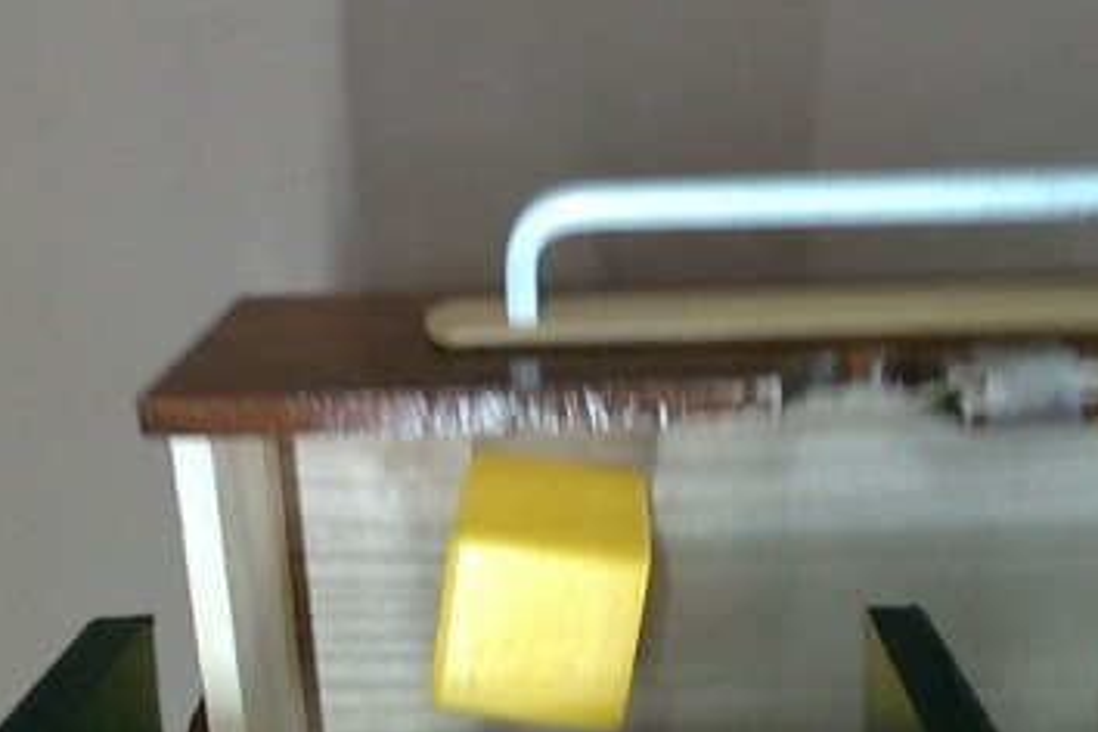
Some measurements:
Prompt: If the picture were gradually cropped from its left side, which of the yellow block located at (553,535) or the handle located at (1028,193) would survive longer?
1) the handle
2) the yellow block
Response: 1) the handle

Prompt: Is the handle located at (1028,193) the wrong answer to 'which is more to the right in this image, the handle located at (1028,193) or the yellow block located at (553,535)?'
1) no
2) yes
Response: 1) no

